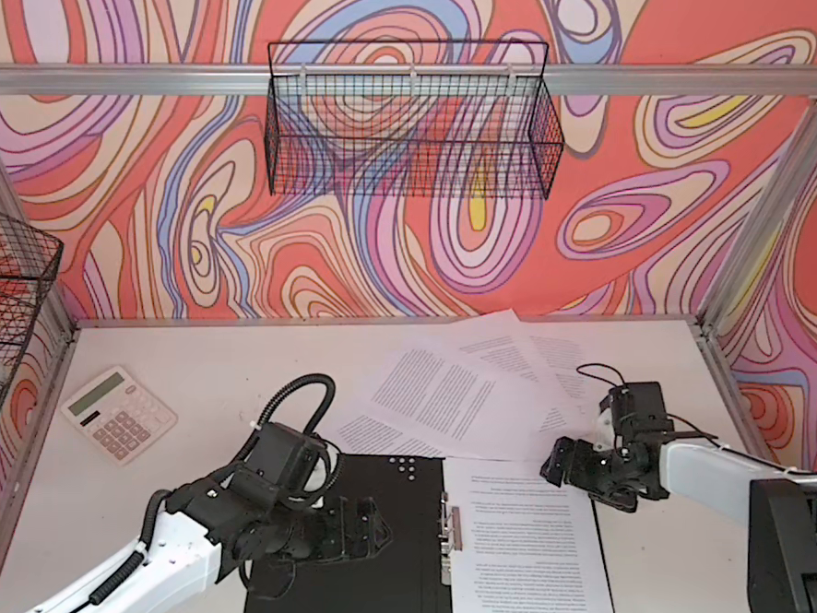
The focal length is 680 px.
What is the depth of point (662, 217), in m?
1.129
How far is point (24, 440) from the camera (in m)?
1.121
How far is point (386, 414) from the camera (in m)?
1.111
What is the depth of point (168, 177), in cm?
105.6
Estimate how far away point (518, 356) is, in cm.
119.7
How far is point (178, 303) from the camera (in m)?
1.246
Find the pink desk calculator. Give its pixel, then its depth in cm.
(115, 409), 107.9 cm
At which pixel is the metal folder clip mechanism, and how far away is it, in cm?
(451, 515), 96.8 cm
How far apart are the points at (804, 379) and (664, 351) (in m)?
0.237
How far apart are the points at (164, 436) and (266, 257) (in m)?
0.353
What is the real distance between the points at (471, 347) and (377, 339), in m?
0.180
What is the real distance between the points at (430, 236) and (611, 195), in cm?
29.8
